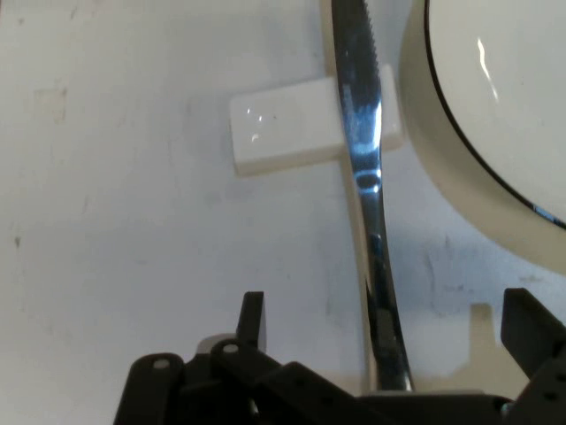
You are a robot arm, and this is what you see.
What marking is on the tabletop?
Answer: small scuffs and stains
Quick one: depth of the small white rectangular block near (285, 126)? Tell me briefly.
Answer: Roughly 23.1cm from the viewpoint.
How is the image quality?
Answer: The image is slightly soft and grainy, but the objects are easy to make out.
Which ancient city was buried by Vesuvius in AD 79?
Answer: Pompeii
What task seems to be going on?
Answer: picking up or placing a knife
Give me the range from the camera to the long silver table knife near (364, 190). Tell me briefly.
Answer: The depth is 22.8cm.
